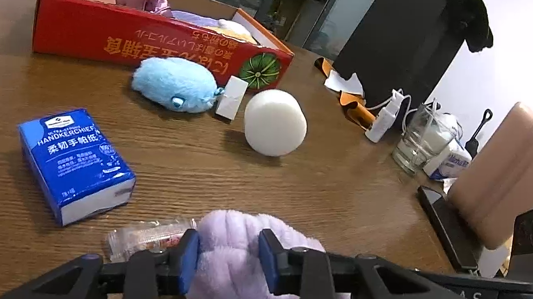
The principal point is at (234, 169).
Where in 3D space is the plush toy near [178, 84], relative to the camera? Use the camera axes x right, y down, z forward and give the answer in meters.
(-0.050, -0.075, 0.281)

